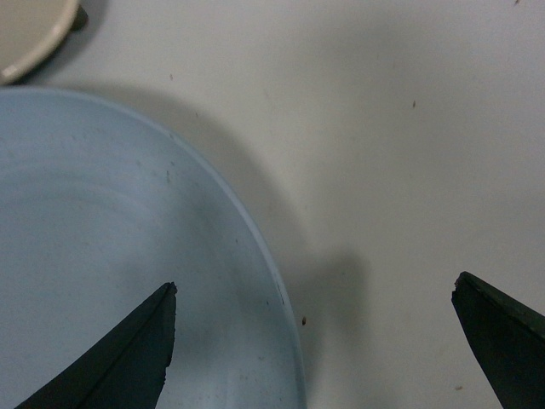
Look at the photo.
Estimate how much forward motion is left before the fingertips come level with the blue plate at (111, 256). Approximately 1.5 inches.
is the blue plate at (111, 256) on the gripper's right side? no
